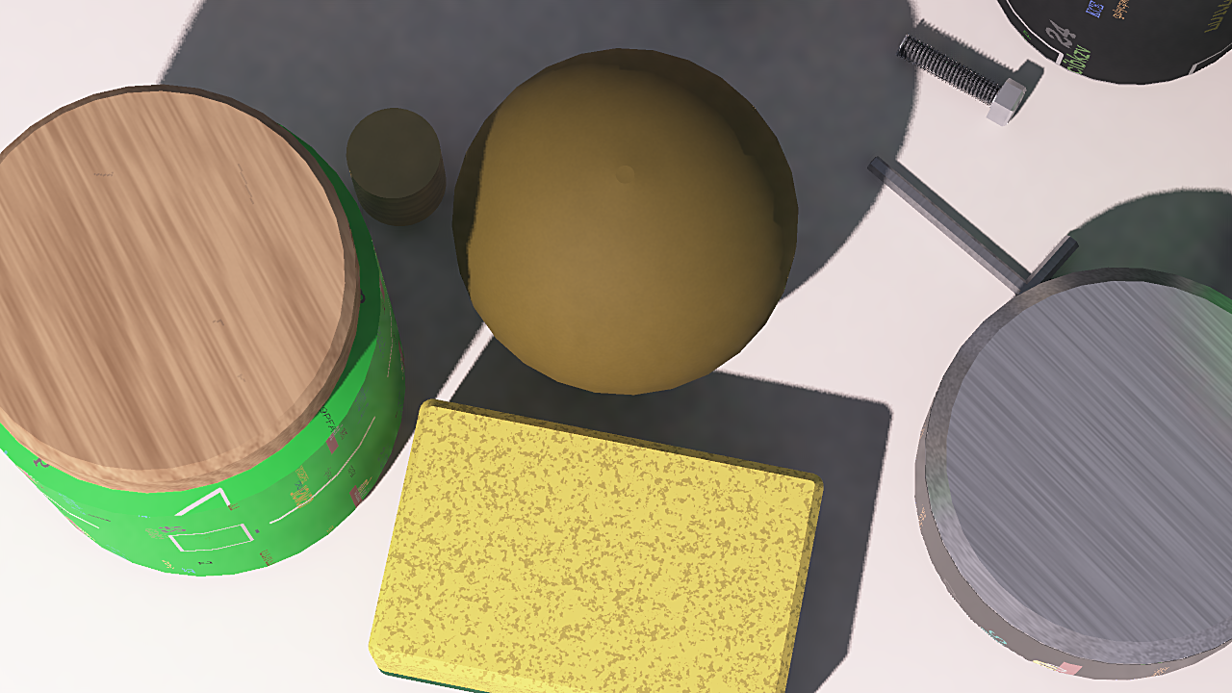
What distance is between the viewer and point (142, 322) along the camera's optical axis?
628 mm

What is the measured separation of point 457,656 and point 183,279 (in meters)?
0.107

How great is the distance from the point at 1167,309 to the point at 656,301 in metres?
0.112

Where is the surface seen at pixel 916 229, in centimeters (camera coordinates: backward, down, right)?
(-73.5, -2.6, 6.7)

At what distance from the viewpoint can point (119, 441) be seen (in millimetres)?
623

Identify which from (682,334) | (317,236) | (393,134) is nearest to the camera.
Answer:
(317,236)

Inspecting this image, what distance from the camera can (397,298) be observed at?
2.402 feet

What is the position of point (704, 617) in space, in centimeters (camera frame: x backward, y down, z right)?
(-68.6, 5.6, 1.8)

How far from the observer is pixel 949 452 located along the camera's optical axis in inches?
27.10

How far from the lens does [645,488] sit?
2.272ft

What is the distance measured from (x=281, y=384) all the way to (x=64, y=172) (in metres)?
0.060

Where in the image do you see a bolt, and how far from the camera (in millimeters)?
(962, 79), 737 millimeters

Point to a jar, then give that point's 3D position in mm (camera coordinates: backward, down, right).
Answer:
[191,331], at (-627, -3, -81)

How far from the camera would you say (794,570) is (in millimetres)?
689

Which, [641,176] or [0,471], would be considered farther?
[0,471]

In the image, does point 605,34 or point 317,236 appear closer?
point 317,236

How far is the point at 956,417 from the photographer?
0.690m

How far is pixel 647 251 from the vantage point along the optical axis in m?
0.662

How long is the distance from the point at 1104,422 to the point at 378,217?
0.167 m
